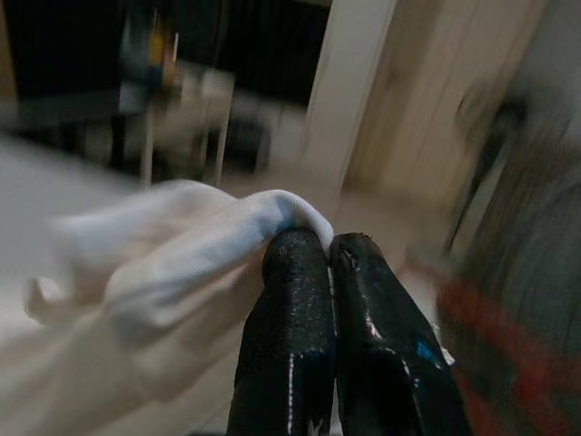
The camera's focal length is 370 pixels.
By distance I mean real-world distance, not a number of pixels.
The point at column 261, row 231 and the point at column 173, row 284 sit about 0.024 m from each other.
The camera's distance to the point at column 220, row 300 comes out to 0.094 m.
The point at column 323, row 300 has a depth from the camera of 0.067 m.
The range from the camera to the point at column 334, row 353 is 0.061 m.
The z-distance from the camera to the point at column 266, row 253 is 0.082 m.
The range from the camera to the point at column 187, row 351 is 0.095 m.
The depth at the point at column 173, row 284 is 0.086 m.
